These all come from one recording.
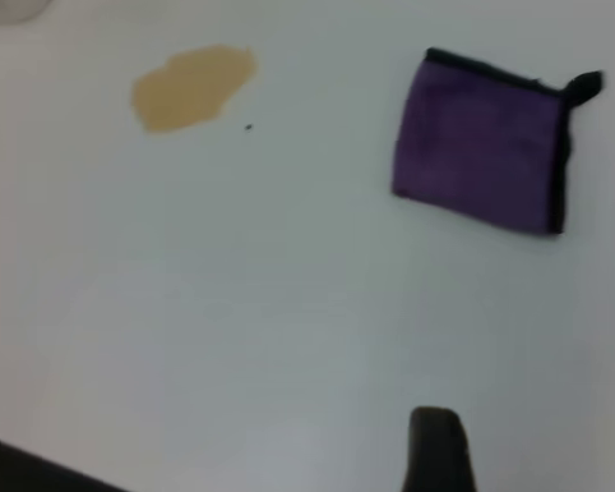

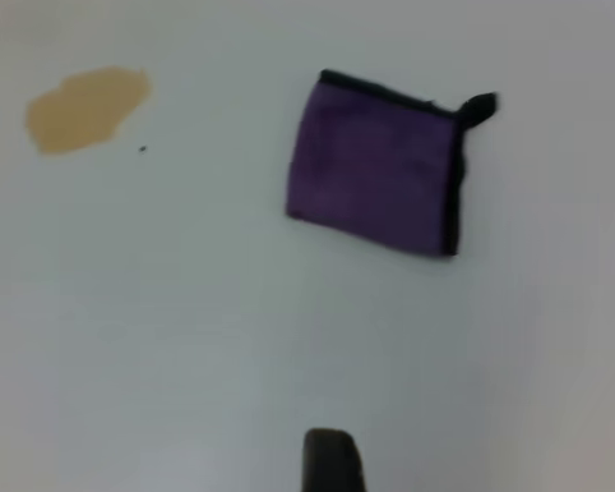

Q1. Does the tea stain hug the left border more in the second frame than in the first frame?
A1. Yes.

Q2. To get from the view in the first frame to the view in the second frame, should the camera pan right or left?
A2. Right.

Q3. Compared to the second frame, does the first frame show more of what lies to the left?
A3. Yes.

